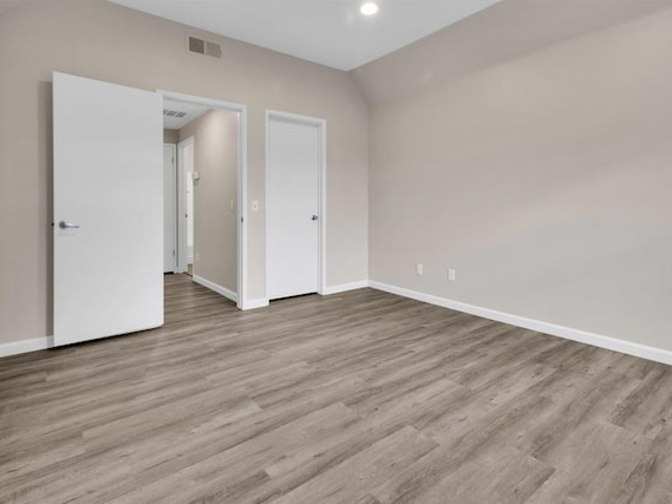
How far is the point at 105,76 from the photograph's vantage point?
3.13m

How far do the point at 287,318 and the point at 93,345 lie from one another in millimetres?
1660

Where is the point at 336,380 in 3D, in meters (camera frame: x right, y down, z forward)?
(0.00, 0.82, 2.46)

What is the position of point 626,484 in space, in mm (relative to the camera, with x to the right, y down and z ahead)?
(1166, 935, 1578)

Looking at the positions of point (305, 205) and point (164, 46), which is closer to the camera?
point (164, 46)

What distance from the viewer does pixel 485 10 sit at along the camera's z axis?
3283 mm

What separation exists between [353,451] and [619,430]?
1.35 meters

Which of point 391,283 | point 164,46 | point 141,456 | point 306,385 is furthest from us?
point 391,283

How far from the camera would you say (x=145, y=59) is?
332 cm

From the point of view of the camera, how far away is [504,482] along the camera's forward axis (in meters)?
1.57

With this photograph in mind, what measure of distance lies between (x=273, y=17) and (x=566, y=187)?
2.90m

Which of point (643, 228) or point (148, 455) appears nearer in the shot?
point (148, 455)

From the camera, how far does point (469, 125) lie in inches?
156

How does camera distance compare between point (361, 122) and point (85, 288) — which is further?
point (361, 122)

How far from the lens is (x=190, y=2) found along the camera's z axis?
124 inches

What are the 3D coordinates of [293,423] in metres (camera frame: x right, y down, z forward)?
(-0.22, 0.87, 1.96)

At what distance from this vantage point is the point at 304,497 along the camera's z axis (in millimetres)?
1458

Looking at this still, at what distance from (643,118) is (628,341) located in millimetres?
1640

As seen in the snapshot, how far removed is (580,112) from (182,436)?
11.8ft

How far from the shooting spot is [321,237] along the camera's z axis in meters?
4.84

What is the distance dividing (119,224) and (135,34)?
5.39 feet

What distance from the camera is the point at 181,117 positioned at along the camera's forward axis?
18.1 feet

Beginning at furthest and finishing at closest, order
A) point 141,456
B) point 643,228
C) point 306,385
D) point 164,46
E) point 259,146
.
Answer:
point 259,146, point 164,46, point 643,228, point 306,385, point 141,456
